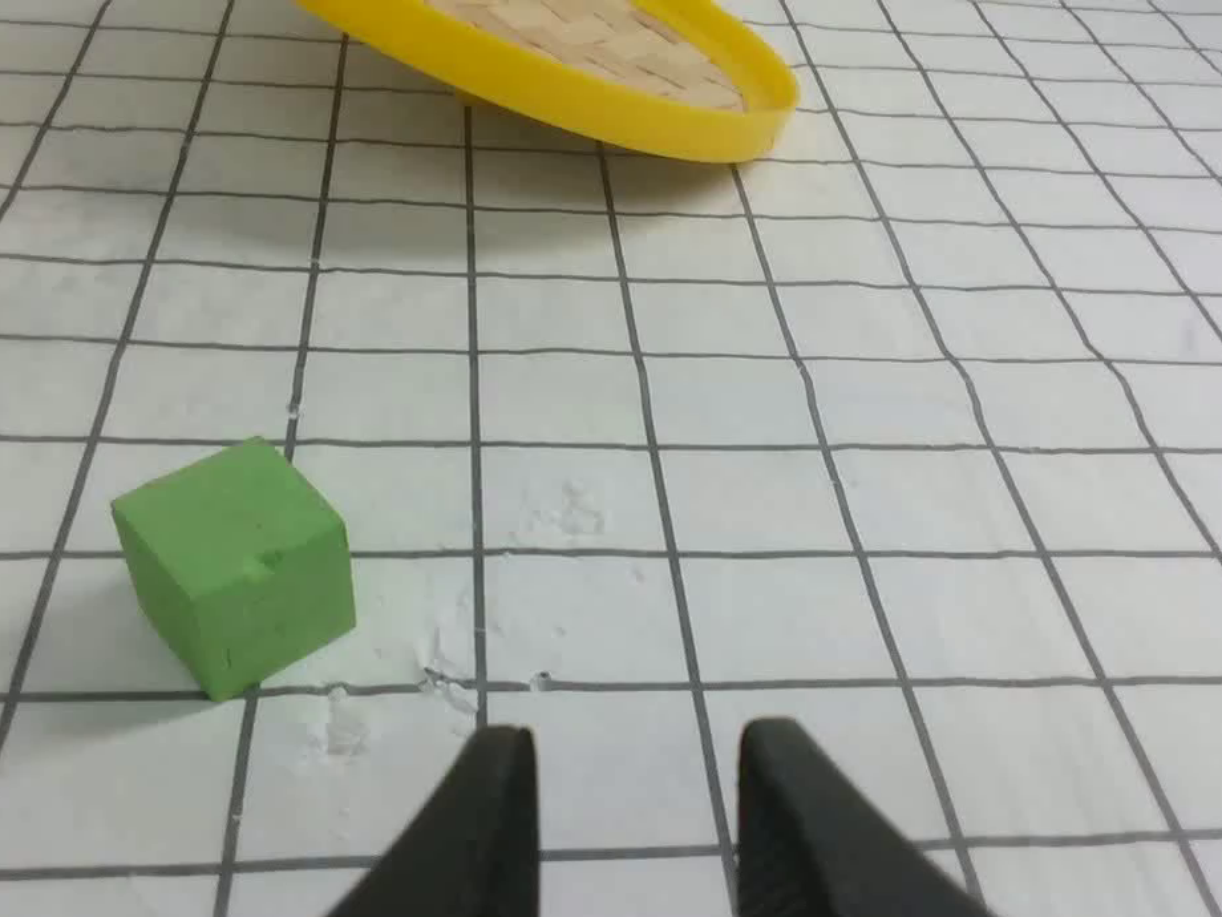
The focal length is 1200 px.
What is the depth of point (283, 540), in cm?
23.7
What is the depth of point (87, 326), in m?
0.337
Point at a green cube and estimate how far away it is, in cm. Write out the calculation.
Pixel: (234, 542)
Edges: (192, 465), (291, 662)
Span in pixels = sqrt((291 - 192)**2 + (662 - 465)**2) = 220 px
Real span ~ 4.6 cm
Depth = focal length * real span / span in pixels = 1200 * 4.6 / 220 = 25.1 cm
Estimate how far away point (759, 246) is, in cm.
39.3
